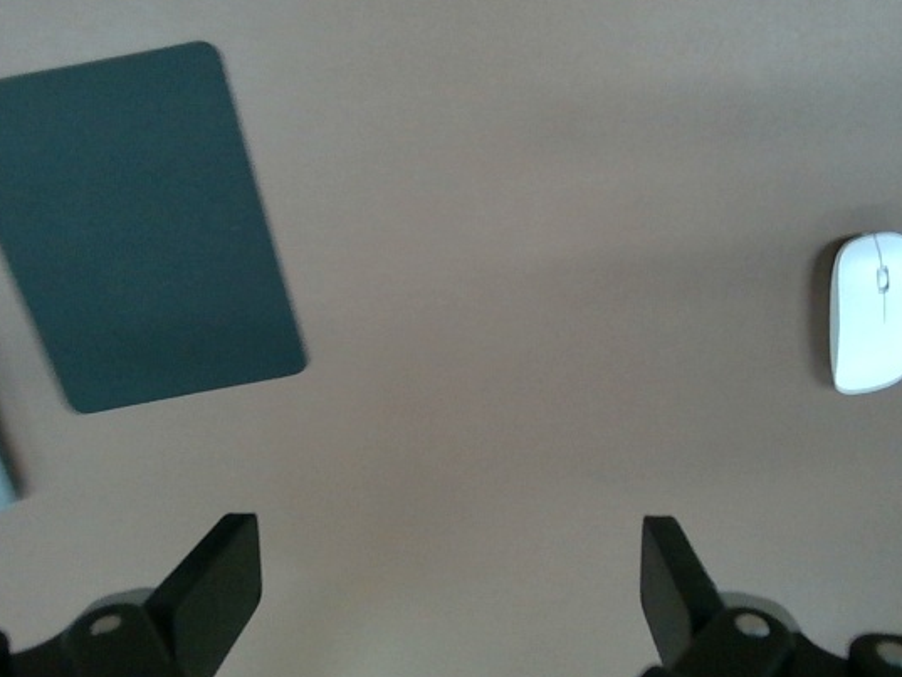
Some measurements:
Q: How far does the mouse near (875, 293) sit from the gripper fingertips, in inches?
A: 14 inches.
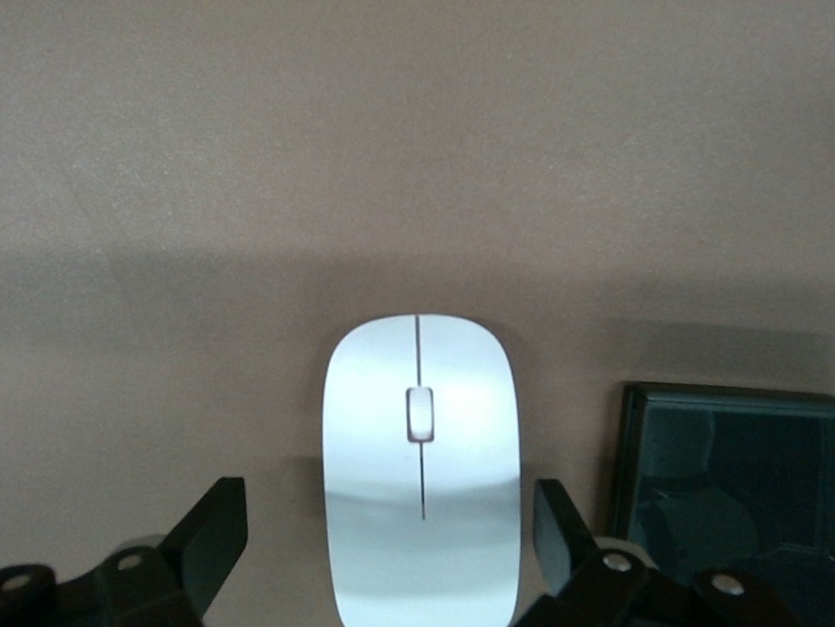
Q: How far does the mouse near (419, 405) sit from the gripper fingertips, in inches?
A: 2 inches.
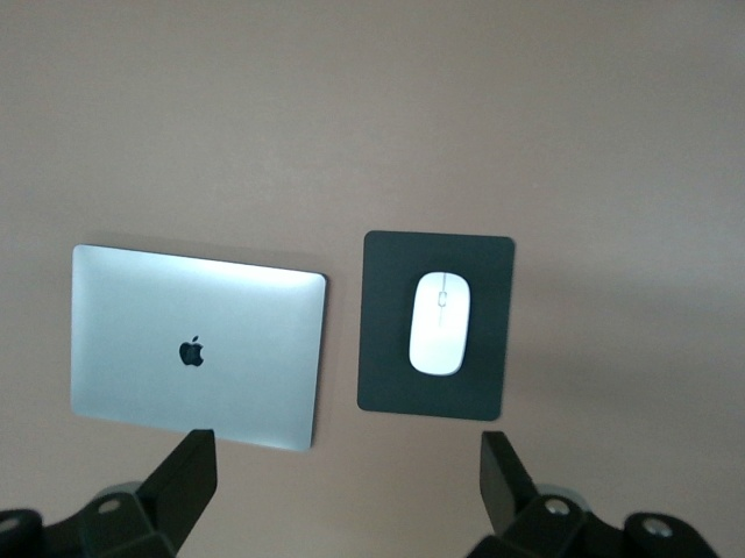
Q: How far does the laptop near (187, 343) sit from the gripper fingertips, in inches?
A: 17 inches.
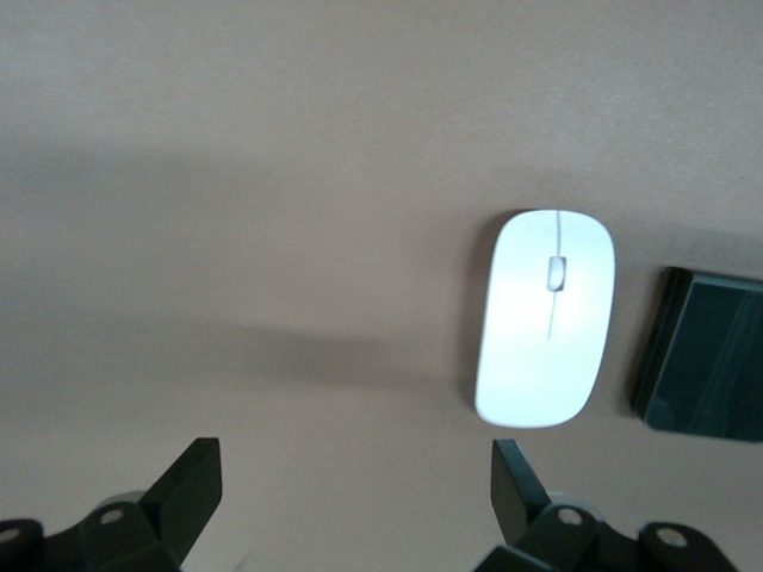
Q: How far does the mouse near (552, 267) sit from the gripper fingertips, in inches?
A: 5 inches.
